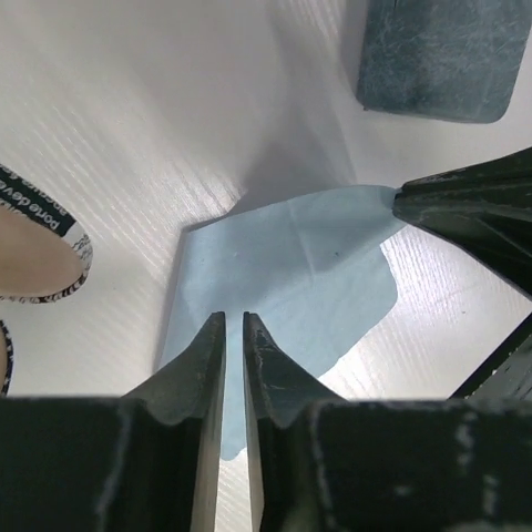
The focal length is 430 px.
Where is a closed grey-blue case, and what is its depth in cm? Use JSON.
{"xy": [446, 57], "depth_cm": 16.7}
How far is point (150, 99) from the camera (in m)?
0.155
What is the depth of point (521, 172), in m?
0.130
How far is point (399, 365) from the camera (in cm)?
28.1
